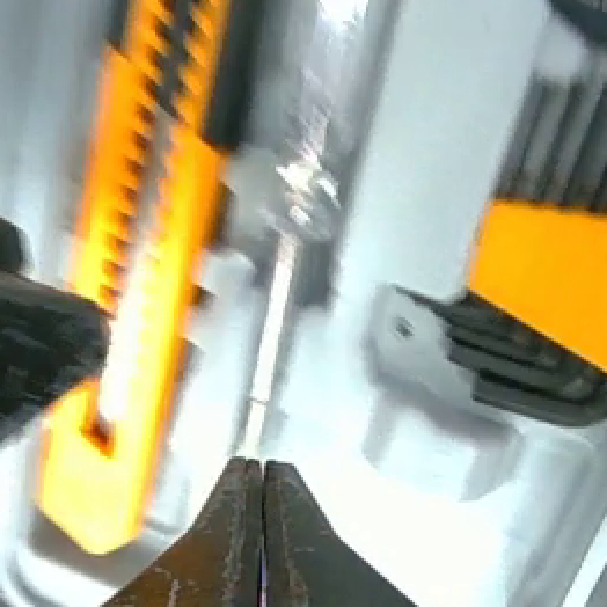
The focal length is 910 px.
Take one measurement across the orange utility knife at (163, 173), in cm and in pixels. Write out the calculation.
Real size ≈ 2.5 cm
Edge pixels: (90, 158), (220, 185)
Size in pixels = √((220 − 90)² + (185 − 158)²) = 133 px
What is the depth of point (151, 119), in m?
0.163
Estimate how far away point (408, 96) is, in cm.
15.2
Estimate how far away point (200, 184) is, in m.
0.165
